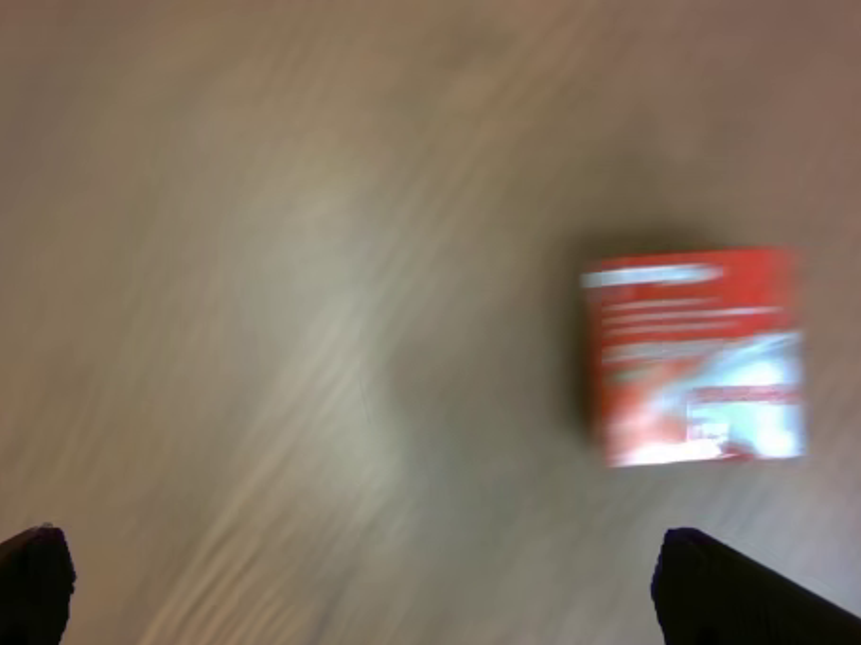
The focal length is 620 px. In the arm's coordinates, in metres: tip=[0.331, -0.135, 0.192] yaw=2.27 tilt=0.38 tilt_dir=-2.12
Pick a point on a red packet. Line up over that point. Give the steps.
Red packet: at (697, 341)
Spot straight below the gripper: (409, 381)
Error right in the picture ≈ 0.118 m
Error up in the picture ≈ 0.024 m
Picture right, in the arm's axes = (cos(yaw), sin(yaw)) = (cos(2.27), sin(2.27)) = (-0.644, 0.765)
Picture up, in the arm's axes = (-sin(yaw), cos(yaw)) = (-0.765, -0.644)
Move = error right × picture right + error up × picture up = 0.118 × (-0.644, 0.765) + 0.024 × (-0.765, -0.644) = (-0.094, 0.075) m
Target = tip + move = (0.331, -0.135) + (-0.094, 0.075) = (0.237, -0.060) m
Distance to move = √((-0.094)² + 0.075²) = 0.120 m
Already lined up (within 0.02 m)? 0.120 ≥ 0.02, so no
